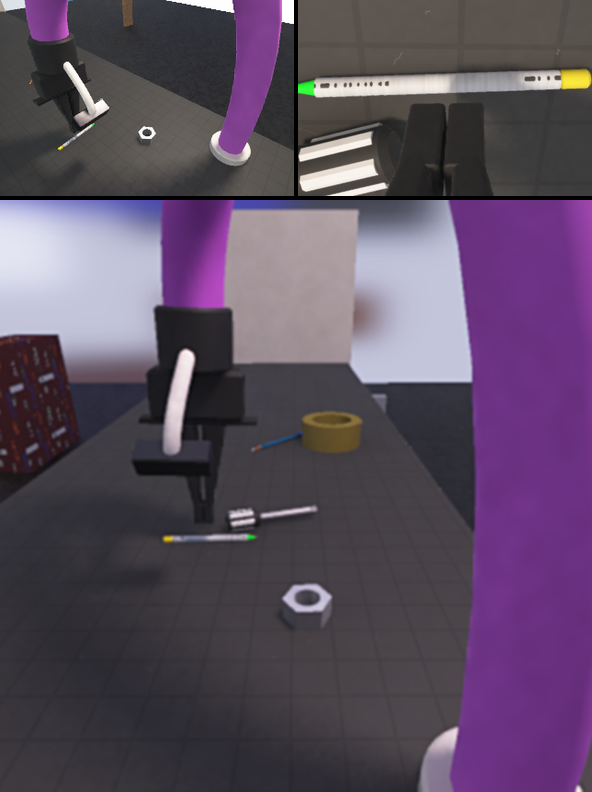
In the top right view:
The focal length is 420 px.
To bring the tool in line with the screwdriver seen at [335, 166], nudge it left.
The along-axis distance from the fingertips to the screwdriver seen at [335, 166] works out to 0.8 cm.
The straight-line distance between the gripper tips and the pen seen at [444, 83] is 2.4 cm.
